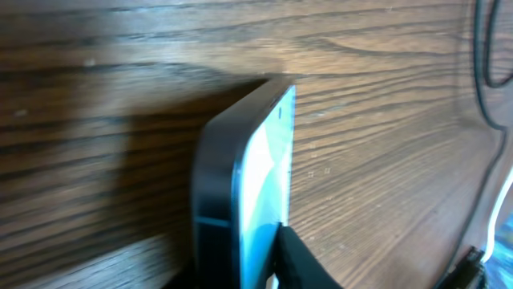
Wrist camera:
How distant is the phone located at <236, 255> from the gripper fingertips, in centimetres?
Approximately 4.8 cm
